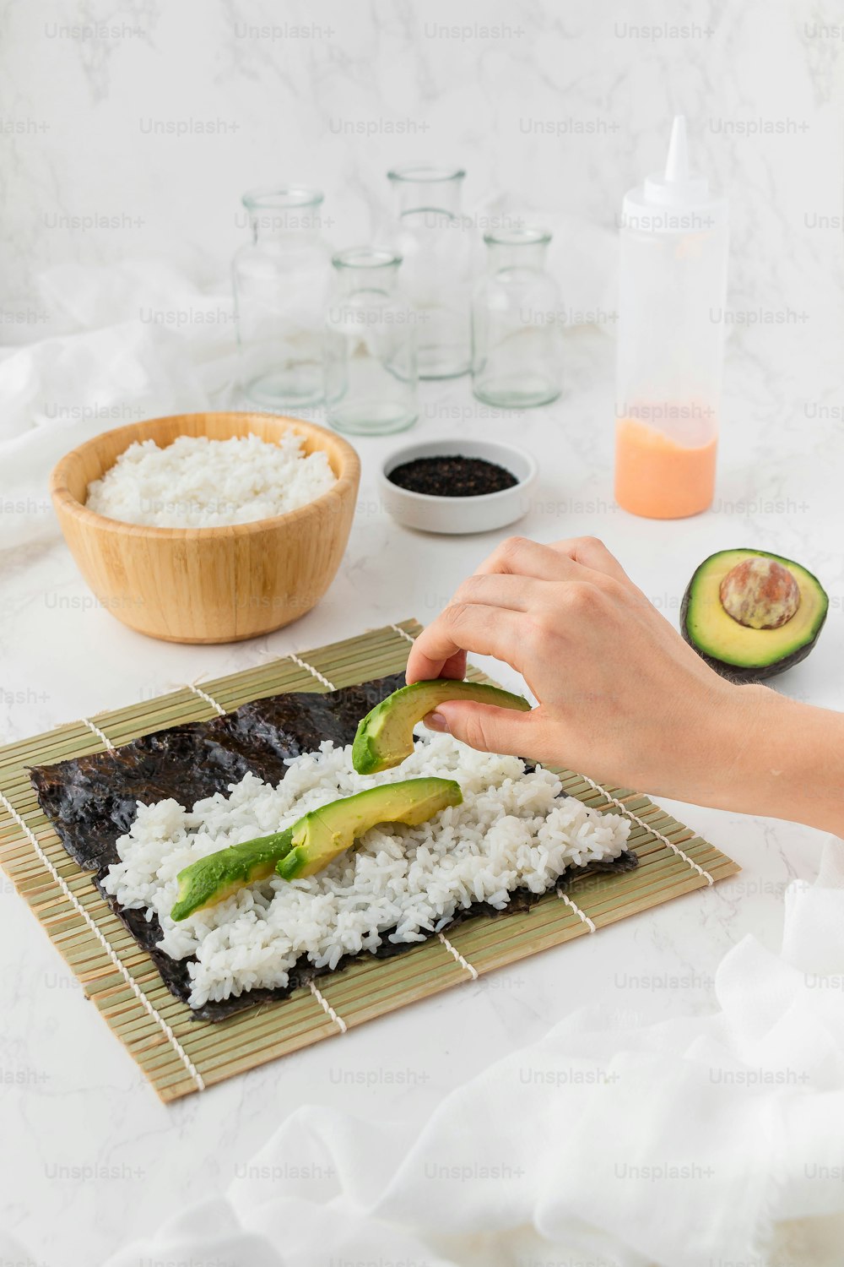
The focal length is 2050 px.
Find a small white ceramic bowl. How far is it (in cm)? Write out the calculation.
Position in the image: (459, 506)
Edge pixels: (381, 494), (532, 484)
Apparent size = √((532 − 381)² + (494 − 484)²) = 151 px
Real size ≈ 8.1 cm
Depth = focal length × real size ÷ apparent size = 2050 × 8.1 ÷ 151 = 110.0 cm
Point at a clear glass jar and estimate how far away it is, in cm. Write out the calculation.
Position in the image: (283, 298)
Edge pixels: (280, 407), (288, 187)
Apparent size = √((288 − 280)² + (407 − 187)²) = 220 px
Real size ≈ 13.7 cm
Depth = focal length × real size ÷ apparent size = 2050 × 13.7 ÷ 220 = 127.7 cm
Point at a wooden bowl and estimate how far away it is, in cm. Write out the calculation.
Position in the image: (209, 557)
Edge pixels: (67, 540), (348, 537)
Apparent size = √((348 − 67)² + (540 − 537)²) = 281 px
Real size ≈ 13.2 cm
Depth = focal length × real size ÷ apparent size = 2050 × 13.2 ÷ 281 = 96.3 cm
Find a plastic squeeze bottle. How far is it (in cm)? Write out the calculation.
Position in the image: (668, 339)
Edge pixels: (661, 519), (679, 116)
Apparent size = √((679 − 661)² + (519 − 116)²) = 403 px
Real size ≈ 21.2 cm
Depth = focal length × real size ÷ apparent size = 2050 × 21.2 ÷ 403 = 107.8 cm
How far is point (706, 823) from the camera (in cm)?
86.6
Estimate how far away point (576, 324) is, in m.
1.367
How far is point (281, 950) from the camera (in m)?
0.782
